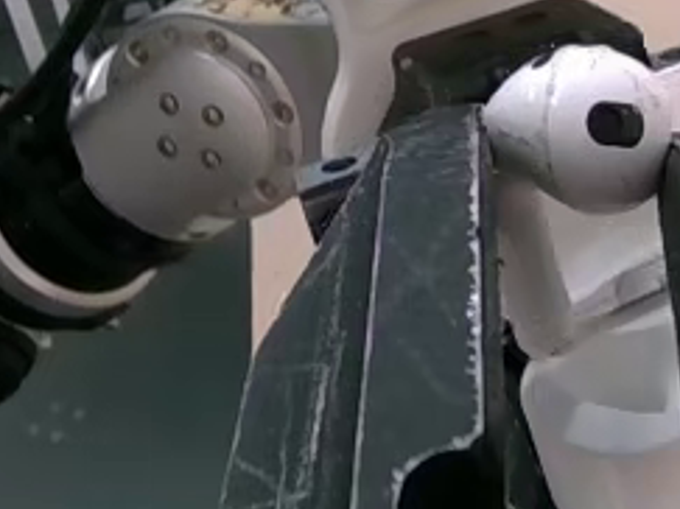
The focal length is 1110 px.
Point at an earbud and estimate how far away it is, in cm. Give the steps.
Location: (580, 118)
Edges: (545, 189), (627, 56)
Apparent size = sqrt((627 - 545)**2 + (189 - 56)**2) = 156 px
True size ~ 1.4 cm
Depth = focal length * true size / apparent size = 1110 * 1.4 / 156 = 10.0 cm
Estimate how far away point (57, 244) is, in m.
0.299
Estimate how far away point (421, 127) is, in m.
0.086
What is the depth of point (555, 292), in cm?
13.6
